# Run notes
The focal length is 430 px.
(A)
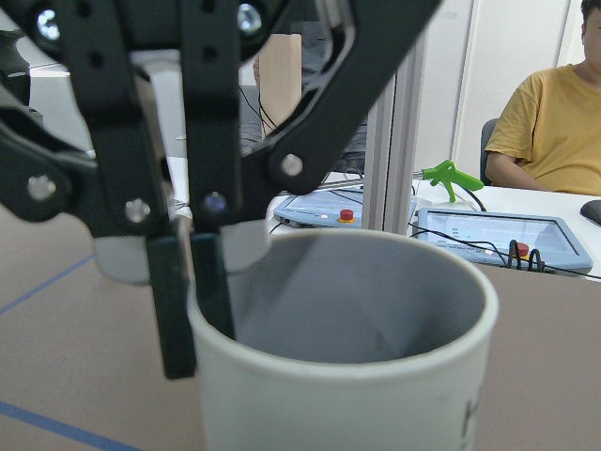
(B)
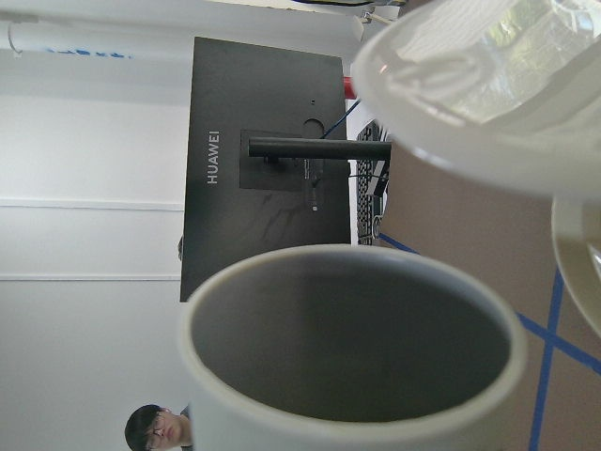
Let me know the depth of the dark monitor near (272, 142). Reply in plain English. I'd say 30.4 inches.
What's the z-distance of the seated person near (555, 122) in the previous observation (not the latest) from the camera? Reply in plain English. Somewhere near 54.3 inches.
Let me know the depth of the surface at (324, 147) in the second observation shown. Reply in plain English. I'd say 30.8 inches.
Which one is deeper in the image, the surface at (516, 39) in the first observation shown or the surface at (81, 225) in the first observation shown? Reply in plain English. My answer is the surface at (516, 39) in the first observation shown.
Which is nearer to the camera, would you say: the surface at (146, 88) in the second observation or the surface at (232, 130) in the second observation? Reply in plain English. It looks like the surface at (232, 130) in the second observation is nearer.
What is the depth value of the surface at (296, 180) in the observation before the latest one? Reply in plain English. Close to 4.3 inches.
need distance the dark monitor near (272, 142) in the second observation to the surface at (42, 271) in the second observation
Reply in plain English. Close to 90.2 inches.
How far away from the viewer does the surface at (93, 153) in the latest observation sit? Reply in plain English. Roughly 96.8 inches from the viewpoint.
